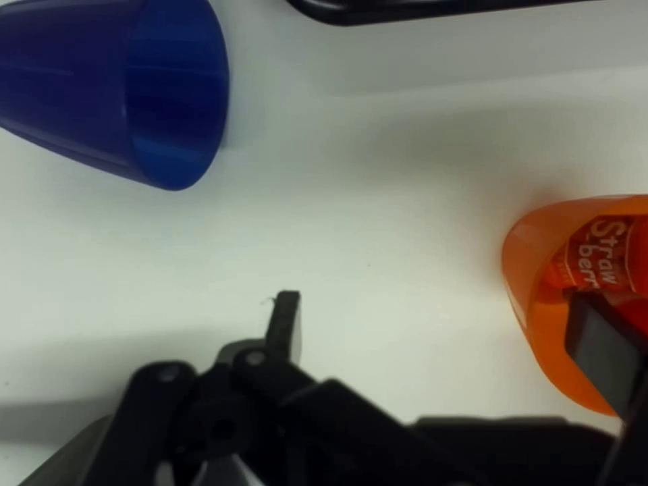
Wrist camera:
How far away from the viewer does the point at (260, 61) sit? It's about 22.4 centimetres away.
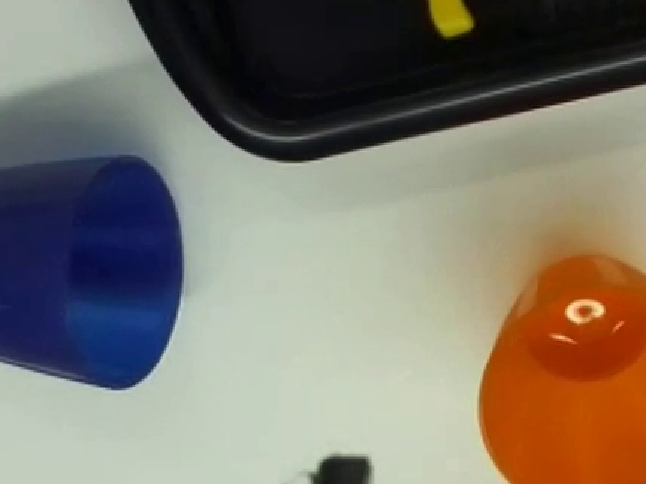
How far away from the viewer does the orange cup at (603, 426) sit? It's about 34.0 centimetres away.
